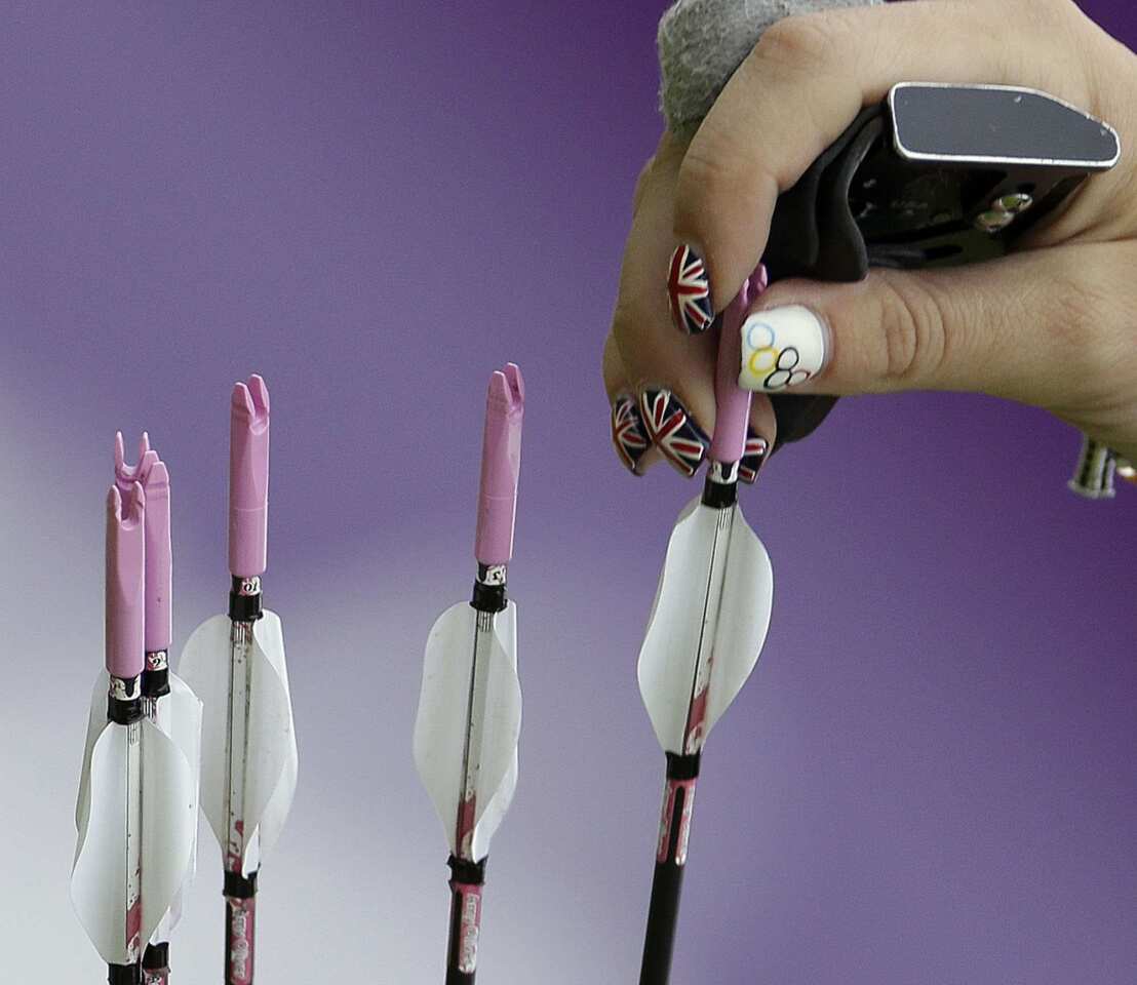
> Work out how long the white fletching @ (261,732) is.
4.7 cm
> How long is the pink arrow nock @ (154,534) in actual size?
3.6 cm
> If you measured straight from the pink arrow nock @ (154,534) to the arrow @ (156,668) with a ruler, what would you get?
2.8 cm
